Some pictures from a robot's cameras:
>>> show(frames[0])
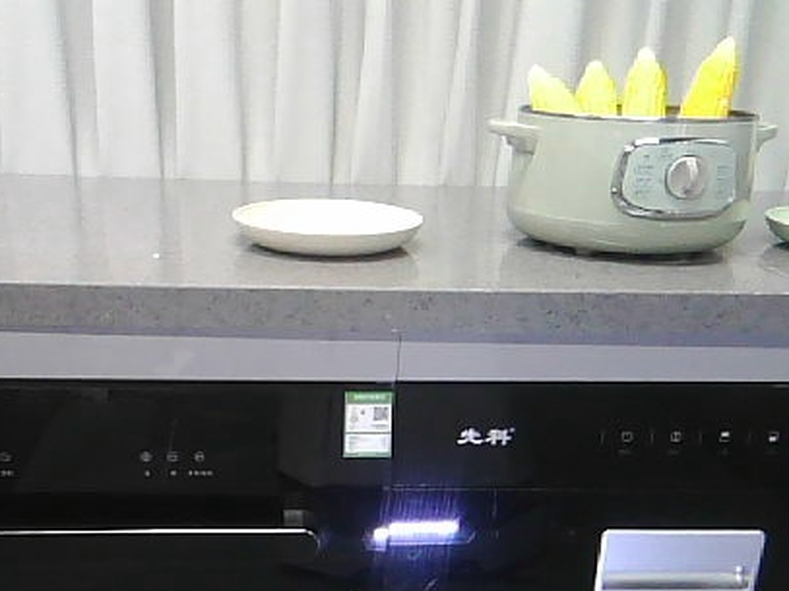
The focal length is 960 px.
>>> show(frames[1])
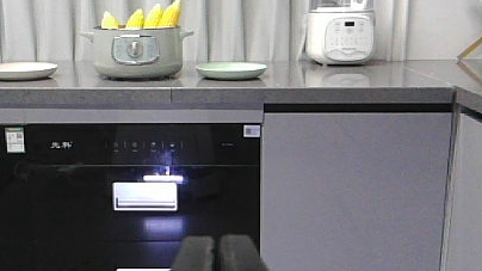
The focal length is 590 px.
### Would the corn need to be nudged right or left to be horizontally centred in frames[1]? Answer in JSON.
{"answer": "right"}

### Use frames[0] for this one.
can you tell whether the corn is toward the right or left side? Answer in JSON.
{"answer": "right"}

